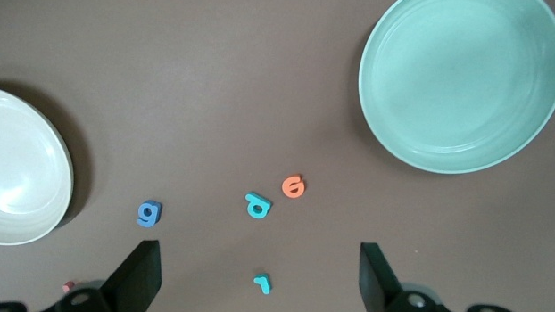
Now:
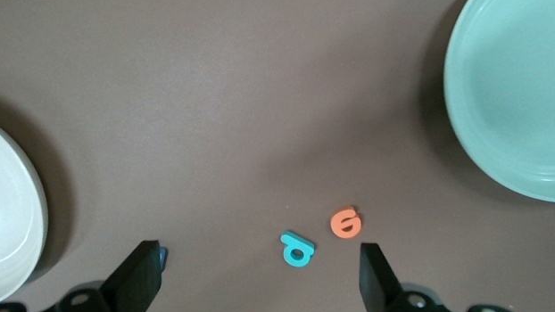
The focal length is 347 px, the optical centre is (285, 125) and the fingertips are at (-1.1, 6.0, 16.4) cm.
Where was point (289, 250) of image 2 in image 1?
[252, 206]
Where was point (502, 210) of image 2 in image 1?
[407, 179]
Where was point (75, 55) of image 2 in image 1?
[93, 56]
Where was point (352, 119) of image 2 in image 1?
[297, 109]
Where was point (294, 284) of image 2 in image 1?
[255, 232]
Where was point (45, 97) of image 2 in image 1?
[71, 88]
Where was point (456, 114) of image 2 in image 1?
[368, 110]
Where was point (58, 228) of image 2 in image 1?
[81, 187]
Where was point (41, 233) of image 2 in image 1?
[68, 190]
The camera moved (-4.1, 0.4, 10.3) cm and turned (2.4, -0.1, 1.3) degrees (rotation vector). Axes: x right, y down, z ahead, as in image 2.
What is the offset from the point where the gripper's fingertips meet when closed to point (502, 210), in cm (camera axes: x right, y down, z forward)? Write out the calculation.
Match in image 1: (407, 179)
Lens distortion: small
Corrected for the turn = (407, 179) rotated by (-2.4, 0.1, -1.3) degrees = (410, 191)
Parallax in x = 410 - 502 = -92 px
Pixels from centre = 410 - 285 = 125 px
Depth = (focal length * move right - pixels from centre * move ahead) / parallax = (347 * (-4.1) - 125 * 10.3) / (-92) = (-1422.7 - 1287.5) / (-92) = -2710.2 / (-92) = 29.5 cm
Right of the camera ≈ 18.7 cm
Down from the camera ≈ 7.4 cm
Offset = (right, down, depth) - fingertips = (18.7, 7.4, 29.5) - (-1.1, 6.0, 16.4) = (19.8, 1.4, 13.1) cm
Between the fingers? no
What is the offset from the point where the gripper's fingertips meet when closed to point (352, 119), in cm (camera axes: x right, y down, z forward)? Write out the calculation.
Match in image 1: (297, 109)
Lens distortion: small
Corrected for the turn = (297, 109) rotated by (-2.4, 0.1, -1.3) degrees = (297, 123)
Parallax in x = 297 - 352 = -55 px
Pixels from centre = 297 - 285 = 12 px
Depth = (focal length * move right - pixels from centre * move ahead) / parallax = (347 * (-4.1) - 12 * 10.3) / (-55) = (-1422.7 - 123.6) / (-55) = -1546.3 / (-55) = 28.1 cm
Right of the camera = (x - centre x) * depth / focal length = (352 - 285) * 28.1 / 347 = 5.4 cm
Down from the camera = (y - centre y) * depth / focal length = (119 - 125) * 28.1 / 347 = -0.5 cm
Offset = (right, down, depth) - fingertips = (5.4, -0.5, 28.1) - (-1.1, 6.0, 16.4) = (6.5, -6.5, 11.7) cm
Between the fingers? no
